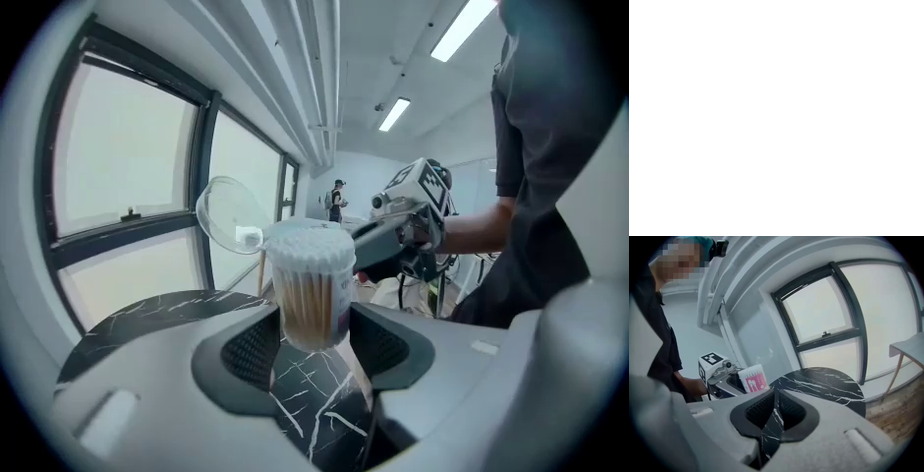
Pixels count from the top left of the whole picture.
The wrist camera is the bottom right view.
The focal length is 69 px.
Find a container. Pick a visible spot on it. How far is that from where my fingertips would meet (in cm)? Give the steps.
Where the fingertips would meet: at (772, 388), depth ≈ 10.7 cm
Container: at (753, 378), depth ≈ 12.0 cm
Ahead = object depth − fingertip depth = 12.0 − 10.7 = 1.3 cm
Right of the fingertips ≈ -3.6 cm
Down from the fingertips ≈ -1.1 cm
Straight-line distance = √(ahead² + right² + down²) = √(1.3² + (-3.6)² + (-1.1)²) = 4.0 cm
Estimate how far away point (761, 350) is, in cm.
93.6
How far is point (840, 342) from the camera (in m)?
0.693
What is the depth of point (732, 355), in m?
0.986
